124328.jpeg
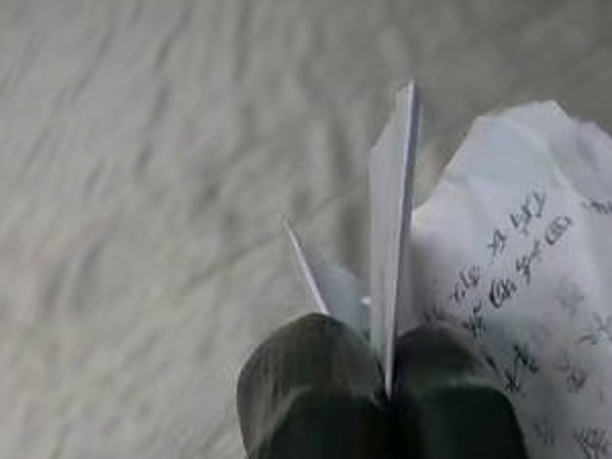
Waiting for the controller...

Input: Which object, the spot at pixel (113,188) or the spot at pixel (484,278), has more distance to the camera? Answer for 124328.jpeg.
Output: spot at pixel (113,188)
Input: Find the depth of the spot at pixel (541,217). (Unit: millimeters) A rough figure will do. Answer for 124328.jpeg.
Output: 114
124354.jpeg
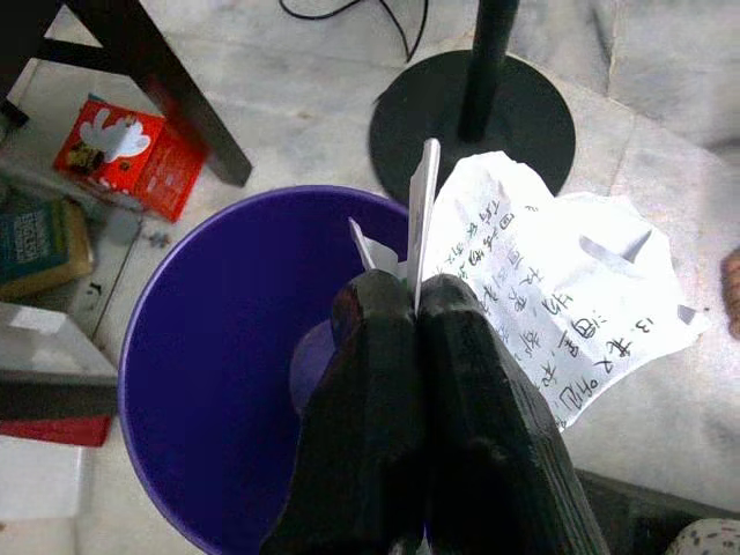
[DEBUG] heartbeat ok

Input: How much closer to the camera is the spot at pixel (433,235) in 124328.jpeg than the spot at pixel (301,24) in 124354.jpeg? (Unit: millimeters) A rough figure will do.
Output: 649
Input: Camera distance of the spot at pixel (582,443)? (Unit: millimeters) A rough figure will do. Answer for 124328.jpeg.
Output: 100
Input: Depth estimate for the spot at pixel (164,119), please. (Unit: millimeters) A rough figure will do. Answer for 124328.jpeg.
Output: 608
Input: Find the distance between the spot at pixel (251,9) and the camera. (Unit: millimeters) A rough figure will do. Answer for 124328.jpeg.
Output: 816
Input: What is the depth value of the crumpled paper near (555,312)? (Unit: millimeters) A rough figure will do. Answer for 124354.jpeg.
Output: 120
